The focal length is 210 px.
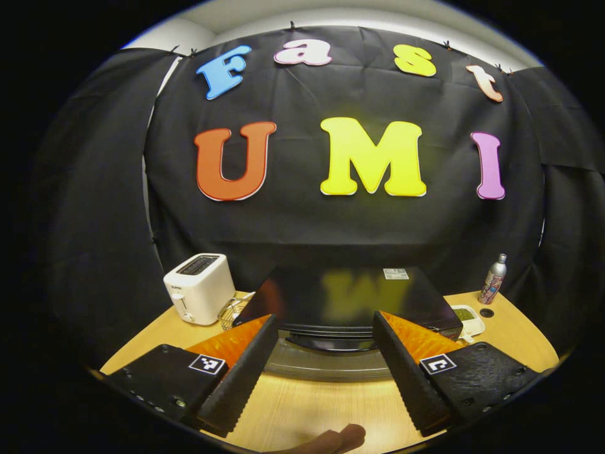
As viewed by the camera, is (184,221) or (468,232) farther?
(184,221)

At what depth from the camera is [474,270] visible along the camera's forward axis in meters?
0.561

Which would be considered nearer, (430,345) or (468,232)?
(430,345)

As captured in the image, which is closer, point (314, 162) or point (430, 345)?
point (430, 345)

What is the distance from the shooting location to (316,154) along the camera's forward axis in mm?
591

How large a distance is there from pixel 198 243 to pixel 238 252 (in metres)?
0.176

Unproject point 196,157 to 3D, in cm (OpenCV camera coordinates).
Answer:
(-39.7, -28.4, 62.8)

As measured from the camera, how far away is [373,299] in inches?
10.96

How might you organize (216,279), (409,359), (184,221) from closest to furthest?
(409,359)
(216,279)
(184,221)

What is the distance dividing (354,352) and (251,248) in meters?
0.527

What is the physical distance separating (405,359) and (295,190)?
1.922 ft

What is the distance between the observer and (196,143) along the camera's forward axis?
2.006ft

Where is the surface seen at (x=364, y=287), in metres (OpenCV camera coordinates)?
(0.104, 0.119, 0.319)

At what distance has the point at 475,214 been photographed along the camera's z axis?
0.516m

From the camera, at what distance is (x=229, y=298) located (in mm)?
559

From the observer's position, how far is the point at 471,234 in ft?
1.750

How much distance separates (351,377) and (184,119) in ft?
3.333

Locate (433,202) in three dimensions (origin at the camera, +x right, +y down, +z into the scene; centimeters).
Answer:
(41.6, -9.5, 54.4)

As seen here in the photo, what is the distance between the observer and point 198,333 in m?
0.406

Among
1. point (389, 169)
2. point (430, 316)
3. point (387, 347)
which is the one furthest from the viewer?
point (389, 169)

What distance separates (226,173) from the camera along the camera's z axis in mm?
633

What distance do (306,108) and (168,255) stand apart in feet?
2.792

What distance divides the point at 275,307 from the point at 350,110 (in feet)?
2.203
